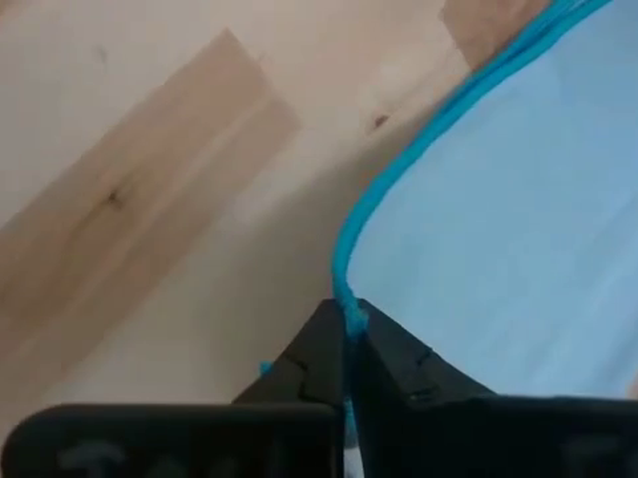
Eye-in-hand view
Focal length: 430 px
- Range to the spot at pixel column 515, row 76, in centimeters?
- 19.1 cm.
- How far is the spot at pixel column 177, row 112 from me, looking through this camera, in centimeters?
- It's 12.2 cm away.
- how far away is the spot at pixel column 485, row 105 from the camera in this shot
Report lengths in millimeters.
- The depth is 184 mm.
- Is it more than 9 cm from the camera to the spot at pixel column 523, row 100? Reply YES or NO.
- YES
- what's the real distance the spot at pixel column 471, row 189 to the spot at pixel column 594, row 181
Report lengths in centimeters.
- 9.1 cm
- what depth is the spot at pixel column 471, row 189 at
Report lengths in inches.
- Approximately 7.2 in.
